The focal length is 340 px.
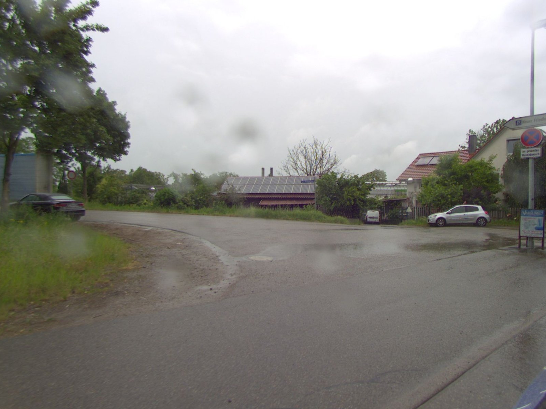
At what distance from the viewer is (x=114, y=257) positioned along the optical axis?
24.7 ft

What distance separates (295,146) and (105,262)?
34.3 meters

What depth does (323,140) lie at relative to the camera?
128ft

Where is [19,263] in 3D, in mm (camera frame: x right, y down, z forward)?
(-3955, 892, 5420)

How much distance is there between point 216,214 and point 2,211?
38.1 feet

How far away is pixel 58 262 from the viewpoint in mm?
6194

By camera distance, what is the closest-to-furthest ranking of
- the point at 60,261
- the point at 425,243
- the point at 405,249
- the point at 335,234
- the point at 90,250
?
the point at 60,261 < the point at 90,250 < the point at 405,249 < the point at 425,243 < the point at 335,234

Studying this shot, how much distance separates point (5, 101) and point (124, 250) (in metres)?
6.10

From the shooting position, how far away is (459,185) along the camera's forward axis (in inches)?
979

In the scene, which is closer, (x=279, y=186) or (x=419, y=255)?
(x=419, y=255)

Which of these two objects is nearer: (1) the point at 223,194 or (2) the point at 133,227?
(2) the point at 133,227

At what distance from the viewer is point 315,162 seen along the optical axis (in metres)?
37.6

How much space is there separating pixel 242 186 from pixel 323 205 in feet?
25.4

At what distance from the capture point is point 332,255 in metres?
8.73

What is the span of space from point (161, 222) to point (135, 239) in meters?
5.67

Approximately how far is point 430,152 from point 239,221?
93.6 ft

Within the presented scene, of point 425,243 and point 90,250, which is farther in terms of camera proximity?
point 425,243

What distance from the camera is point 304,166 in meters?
39.7

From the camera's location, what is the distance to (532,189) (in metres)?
24.3

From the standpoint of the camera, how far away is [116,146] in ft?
96.1

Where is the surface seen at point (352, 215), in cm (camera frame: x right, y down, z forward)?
(675, 88, 2852)

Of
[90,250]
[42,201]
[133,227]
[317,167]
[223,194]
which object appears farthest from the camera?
[317,167]

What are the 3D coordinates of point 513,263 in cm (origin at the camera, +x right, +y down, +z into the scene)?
(568, 134, 786)
